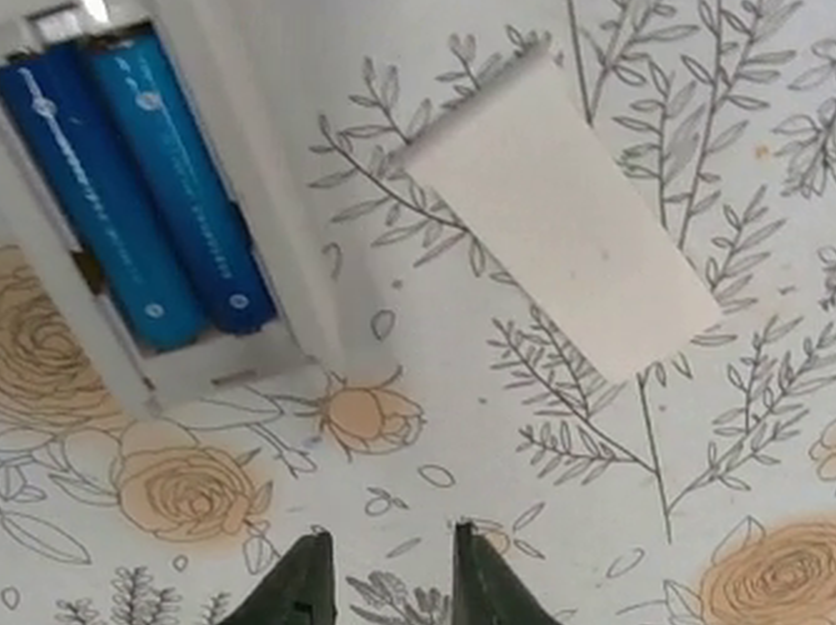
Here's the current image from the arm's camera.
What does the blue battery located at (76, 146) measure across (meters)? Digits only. 0.011
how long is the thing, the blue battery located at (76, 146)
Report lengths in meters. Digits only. 0.043
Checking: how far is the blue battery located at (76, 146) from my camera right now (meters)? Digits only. 0.120
